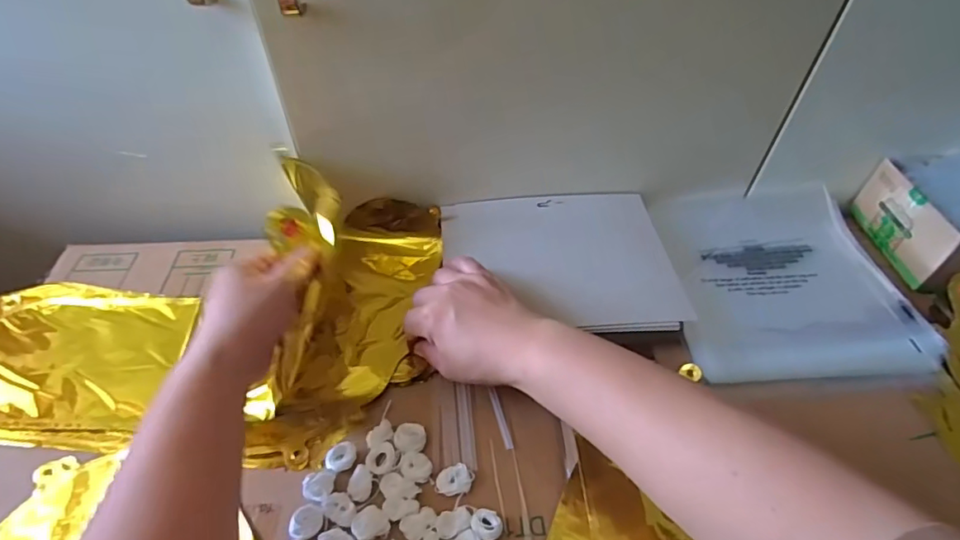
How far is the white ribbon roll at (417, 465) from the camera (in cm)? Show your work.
Edges: (397, 467), (432, 467)
Actual size ≈ 2.5 cm
Size in pixels = 432 − 397 = 35 px
Focal length ≈ 520 px
Depth = focal length × actual size / size in pixels = 520 × 2.5 / 35 = 37.1 cm
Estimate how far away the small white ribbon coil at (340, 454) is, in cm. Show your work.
Edges: (325, 457), (356, 457)
Actual size ≈ 2.3 cm
Size in pixels = 356 − 325 = 31 px
Depth = focal length × actual size / size in pixels = 520 × 2.3 / 31 = 38.6 cm
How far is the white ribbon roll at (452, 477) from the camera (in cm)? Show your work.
Edges: (435, 478), (474, 478)
Actual size ≈ 2.7 cm
Size in pixels = 474 − 435 = 39 px
Depth = focal length × actual size / size in pixels = 520 × 2.7 / 39 = 36.0 cm
